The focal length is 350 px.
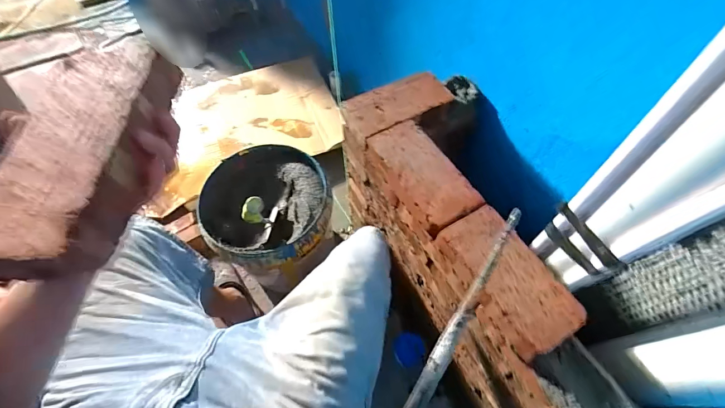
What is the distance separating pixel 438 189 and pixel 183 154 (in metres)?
0.986

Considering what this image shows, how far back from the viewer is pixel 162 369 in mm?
454

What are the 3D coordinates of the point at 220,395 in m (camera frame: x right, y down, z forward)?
(-0.180, 0.242, 0.439)

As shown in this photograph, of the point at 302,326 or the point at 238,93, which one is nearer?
the point at 302,326

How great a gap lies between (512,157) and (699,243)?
0.375 meters

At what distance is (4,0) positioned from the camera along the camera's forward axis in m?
1.788

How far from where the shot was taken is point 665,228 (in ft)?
1.265

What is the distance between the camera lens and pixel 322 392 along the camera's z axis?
439mm

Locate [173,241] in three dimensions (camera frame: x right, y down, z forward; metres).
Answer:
(-0.378, 0.074, 0.696)

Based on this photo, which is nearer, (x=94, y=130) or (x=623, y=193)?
(x=94, y=130)

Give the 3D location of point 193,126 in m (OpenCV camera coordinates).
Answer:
(-0.620, -0.286, 1.278)

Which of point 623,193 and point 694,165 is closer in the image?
point 694,165

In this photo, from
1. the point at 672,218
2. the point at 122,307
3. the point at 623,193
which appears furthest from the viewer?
the point at 122,307

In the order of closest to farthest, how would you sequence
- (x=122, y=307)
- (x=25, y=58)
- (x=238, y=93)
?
(x=122, y=307)
(x=238, y=93)
(x=25, y=58)

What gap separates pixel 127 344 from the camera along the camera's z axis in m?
0.483

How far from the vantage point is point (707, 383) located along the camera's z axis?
0.428 meters

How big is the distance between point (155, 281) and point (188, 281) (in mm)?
106

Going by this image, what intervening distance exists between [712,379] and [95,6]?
243.9 cm

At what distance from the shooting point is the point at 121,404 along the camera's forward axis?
1.331 feet

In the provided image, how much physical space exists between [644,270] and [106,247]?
814 millimetres

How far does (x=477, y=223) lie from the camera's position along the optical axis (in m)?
0.567

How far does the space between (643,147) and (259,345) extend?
0.541m

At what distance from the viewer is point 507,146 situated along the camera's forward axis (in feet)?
2.672
